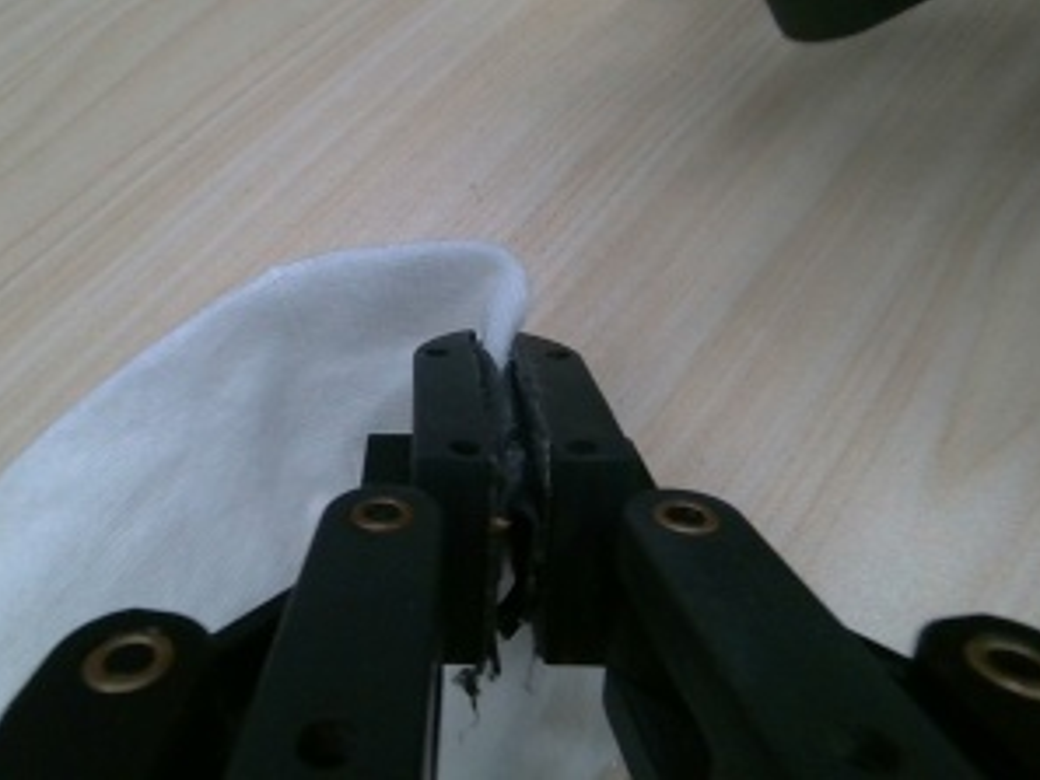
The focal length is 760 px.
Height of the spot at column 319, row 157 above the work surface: 0 millimeters
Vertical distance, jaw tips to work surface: 20 millimeters
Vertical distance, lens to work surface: 124 millimeters
